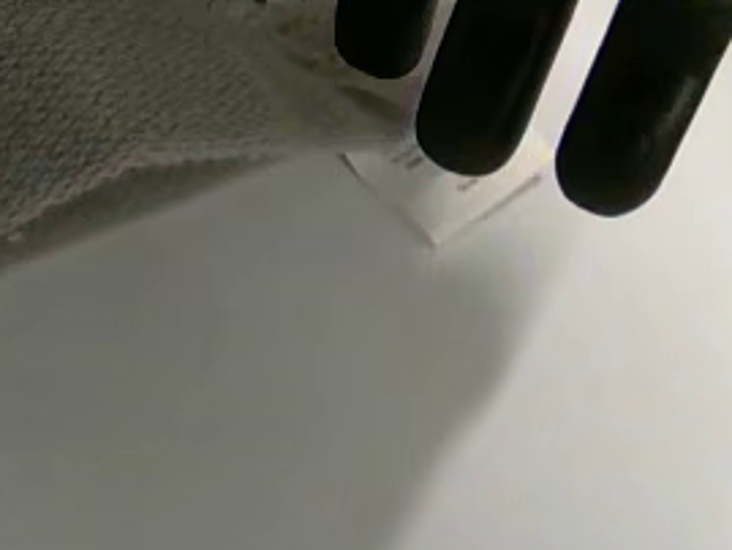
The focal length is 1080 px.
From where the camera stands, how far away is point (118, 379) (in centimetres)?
14.0

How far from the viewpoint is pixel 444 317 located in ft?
0.60

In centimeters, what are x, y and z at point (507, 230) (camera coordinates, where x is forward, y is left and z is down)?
(20.7, -2.6, -0.9)

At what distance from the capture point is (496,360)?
7.19 inches

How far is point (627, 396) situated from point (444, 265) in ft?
0.13

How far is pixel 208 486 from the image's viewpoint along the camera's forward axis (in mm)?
139

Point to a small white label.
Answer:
[447,191]

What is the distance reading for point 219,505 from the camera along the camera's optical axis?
13.8 cm

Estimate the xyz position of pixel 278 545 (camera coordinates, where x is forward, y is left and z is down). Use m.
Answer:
(0.140, 0.012, 0.035)

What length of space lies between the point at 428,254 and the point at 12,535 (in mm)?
93

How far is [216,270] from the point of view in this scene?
0.16 m

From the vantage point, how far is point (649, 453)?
18.9cm

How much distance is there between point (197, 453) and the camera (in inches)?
5.53

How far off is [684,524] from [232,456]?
0.08 metres
